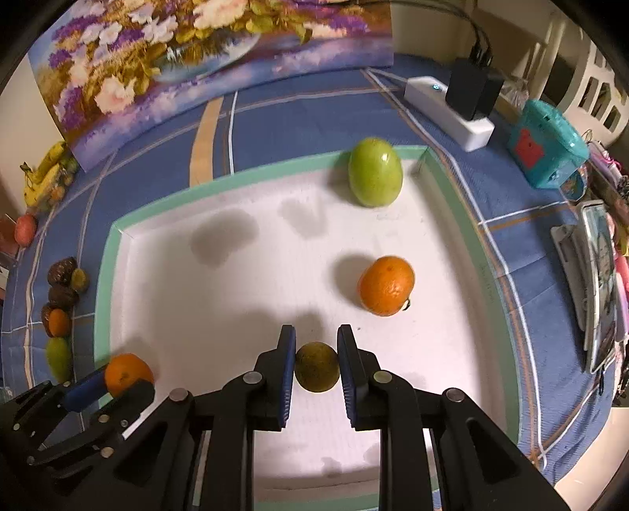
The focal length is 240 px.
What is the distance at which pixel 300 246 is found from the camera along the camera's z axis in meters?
0.169

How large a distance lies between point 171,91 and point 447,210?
15.45 inches

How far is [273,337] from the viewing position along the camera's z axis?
5.85 inches

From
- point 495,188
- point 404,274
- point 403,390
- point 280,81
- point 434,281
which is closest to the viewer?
point 403,390

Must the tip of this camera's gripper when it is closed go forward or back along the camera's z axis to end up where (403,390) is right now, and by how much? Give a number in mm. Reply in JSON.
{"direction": "back", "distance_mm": 64}

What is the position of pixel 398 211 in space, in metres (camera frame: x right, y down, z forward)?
(0.065, -0.044, 0.172)

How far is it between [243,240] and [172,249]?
6.8cm

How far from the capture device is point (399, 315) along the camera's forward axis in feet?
0.478

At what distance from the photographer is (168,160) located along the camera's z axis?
22.5 cm

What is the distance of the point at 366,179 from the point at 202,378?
0.174m

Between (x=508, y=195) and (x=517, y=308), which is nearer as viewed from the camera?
(x=517, y=308)

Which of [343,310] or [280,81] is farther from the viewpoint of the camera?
[280,81]

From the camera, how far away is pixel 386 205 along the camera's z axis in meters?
0.175

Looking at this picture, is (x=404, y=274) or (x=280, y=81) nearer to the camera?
(x=404, y=274)

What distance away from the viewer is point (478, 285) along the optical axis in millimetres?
134

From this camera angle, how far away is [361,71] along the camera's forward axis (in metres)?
0.266

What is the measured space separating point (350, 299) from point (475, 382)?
107 mm

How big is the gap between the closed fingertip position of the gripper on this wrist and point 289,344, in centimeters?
3.4

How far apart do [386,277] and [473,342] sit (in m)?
0.085

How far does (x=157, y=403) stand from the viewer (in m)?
0.136

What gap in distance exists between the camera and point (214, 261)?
172 mm

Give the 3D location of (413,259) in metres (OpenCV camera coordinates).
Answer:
(0.070, -0.007, 0.158)

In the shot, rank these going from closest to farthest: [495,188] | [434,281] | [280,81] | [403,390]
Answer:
[403,390] → [434,281] → [495,188] → [280,81]

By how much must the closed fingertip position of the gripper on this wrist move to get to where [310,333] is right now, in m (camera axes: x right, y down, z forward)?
(-0.003, 0.004, 0.018)

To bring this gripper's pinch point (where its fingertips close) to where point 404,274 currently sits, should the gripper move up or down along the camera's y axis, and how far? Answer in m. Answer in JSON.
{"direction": "up", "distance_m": 0.034}

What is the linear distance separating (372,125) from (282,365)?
0.234 meters

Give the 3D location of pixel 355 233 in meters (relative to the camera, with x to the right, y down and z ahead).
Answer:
(0.030, -0.025, 0.169)
